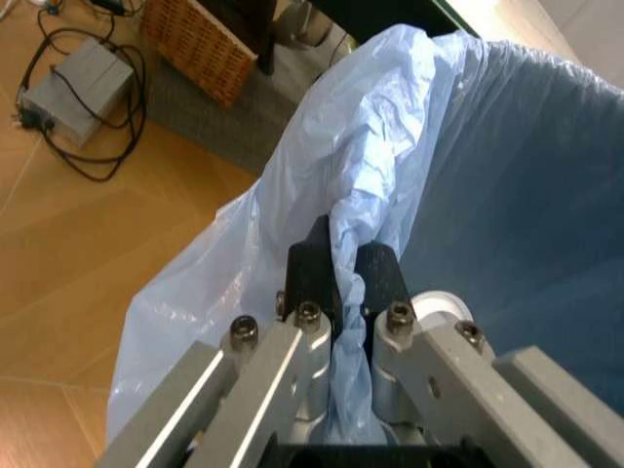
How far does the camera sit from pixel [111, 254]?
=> Approximately 72.3 centimeters
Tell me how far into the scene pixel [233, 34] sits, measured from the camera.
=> Approximately 82.9 centimeters
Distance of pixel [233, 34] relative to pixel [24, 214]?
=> Approximately 57.3 centimeters
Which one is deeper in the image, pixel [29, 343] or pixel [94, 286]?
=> Pixel [94, 286]
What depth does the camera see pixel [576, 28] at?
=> Approximately 128.2 centimeters
